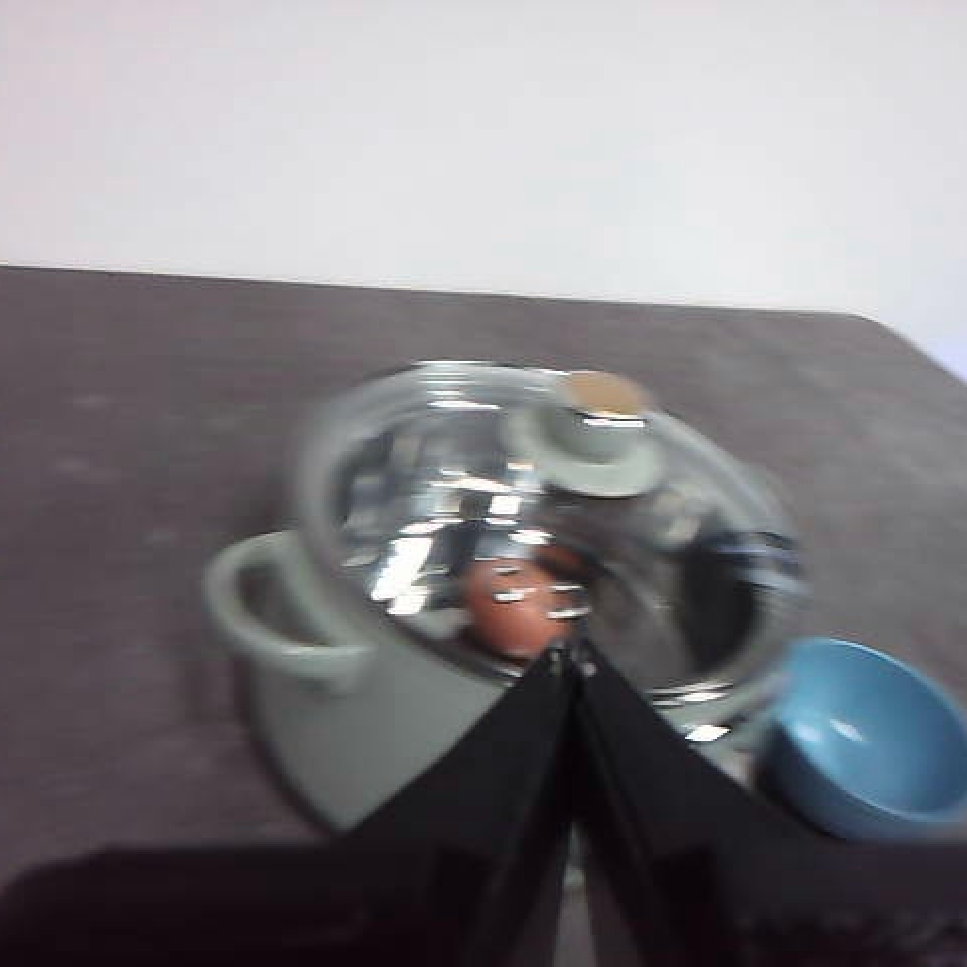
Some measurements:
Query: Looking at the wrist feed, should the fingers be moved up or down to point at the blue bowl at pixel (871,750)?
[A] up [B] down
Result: [B]
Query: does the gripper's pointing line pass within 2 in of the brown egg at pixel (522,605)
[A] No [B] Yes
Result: [A]
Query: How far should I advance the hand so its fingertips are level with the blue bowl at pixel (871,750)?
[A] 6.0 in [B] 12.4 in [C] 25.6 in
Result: [B]
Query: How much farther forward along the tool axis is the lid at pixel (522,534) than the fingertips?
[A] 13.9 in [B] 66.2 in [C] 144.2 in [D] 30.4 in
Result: [A]
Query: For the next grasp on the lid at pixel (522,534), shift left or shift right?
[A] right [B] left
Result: [B]
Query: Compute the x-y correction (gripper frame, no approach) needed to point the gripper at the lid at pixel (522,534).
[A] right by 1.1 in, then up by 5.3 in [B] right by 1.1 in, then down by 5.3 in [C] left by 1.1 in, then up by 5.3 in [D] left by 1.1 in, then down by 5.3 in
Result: [D]
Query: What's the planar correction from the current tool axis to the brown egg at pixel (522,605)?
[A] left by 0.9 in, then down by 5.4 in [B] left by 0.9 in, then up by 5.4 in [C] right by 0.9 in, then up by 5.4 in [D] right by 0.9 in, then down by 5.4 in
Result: [A]
